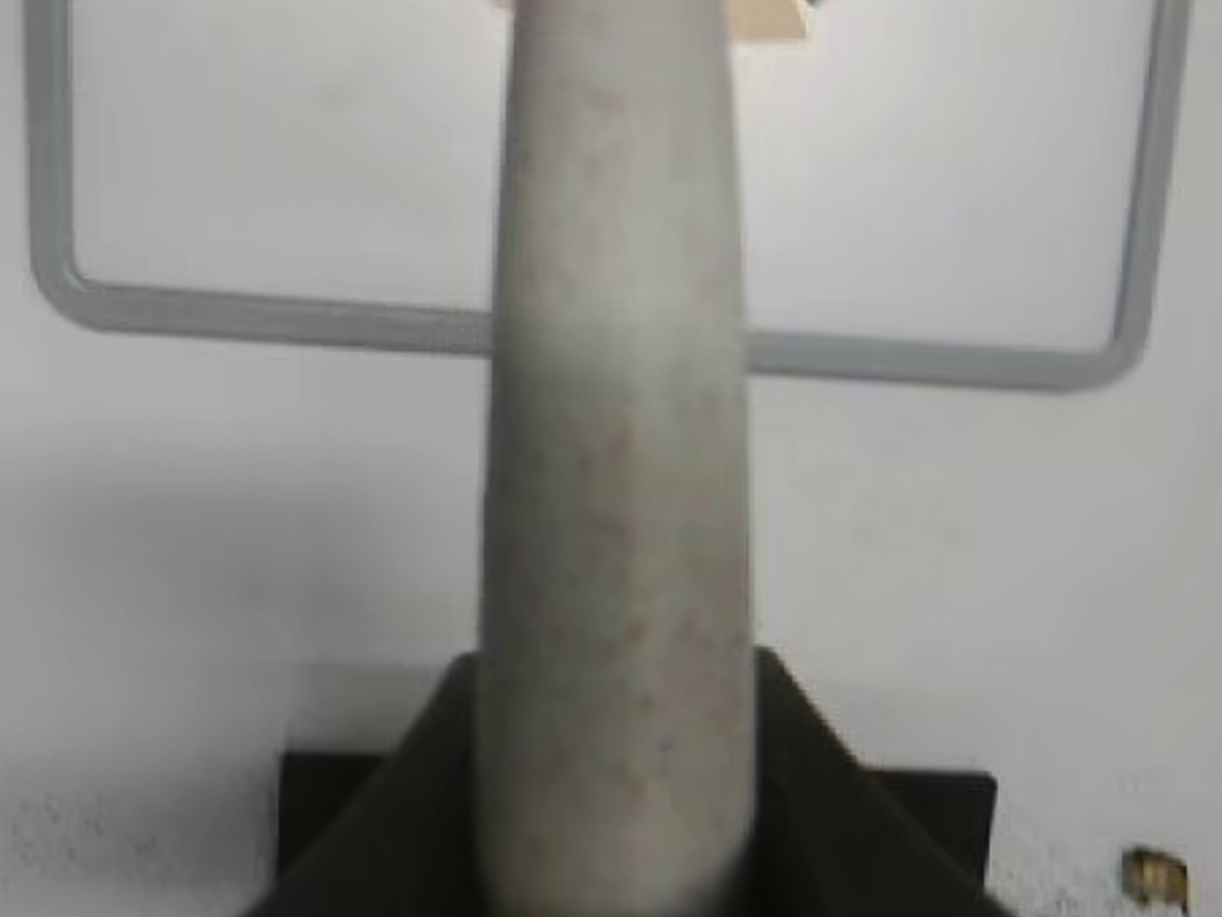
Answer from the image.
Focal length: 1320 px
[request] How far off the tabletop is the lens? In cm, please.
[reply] Roughly 27.2 centimetres.
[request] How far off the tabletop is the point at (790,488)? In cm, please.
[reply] Roughly 0.0 centimetres.
